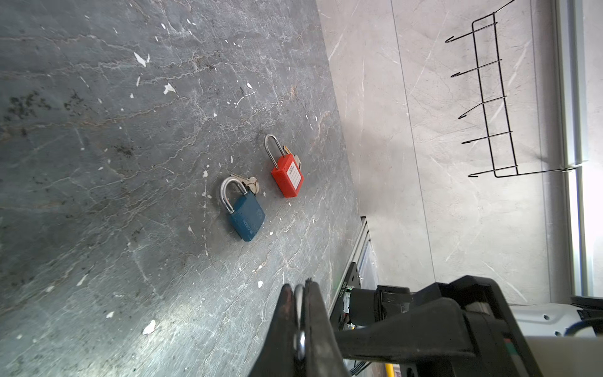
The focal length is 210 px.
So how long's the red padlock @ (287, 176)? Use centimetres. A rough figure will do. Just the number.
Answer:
9
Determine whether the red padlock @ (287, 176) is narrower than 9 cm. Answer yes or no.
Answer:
yes
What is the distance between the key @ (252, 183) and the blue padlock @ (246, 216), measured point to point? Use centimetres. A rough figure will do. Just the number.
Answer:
4
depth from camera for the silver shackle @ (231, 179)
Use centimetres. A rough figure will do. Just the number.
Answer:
21
